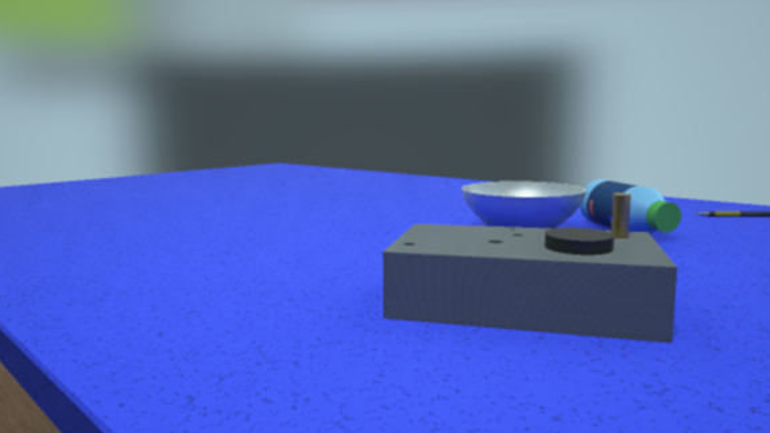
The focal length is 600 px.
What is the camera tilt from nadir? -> 80 deg
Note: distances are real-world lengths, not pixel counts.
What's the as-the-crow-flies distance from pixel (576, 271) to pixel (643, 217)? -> 294 mm
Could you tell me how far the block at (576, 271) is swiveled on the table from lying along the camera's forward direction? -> 75 deg
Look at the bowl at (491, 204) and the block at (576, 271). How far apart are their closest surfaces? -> 137 mm
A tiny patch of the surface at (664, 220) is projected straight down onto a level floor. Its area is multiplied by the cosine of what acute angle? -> 89 deg
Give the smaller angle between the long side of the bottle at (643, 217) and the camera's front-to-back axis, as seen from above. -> 15 deg
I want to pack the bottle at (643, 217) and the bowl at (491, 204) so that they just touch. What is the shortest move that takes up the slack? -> 25 mm
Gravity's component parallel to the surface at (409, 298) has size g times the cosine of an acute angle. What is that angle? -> 0 deg
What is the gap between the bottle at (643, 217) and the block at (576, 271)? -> 176 mm
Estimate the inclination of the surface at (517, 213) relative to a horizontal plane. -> 56 deg
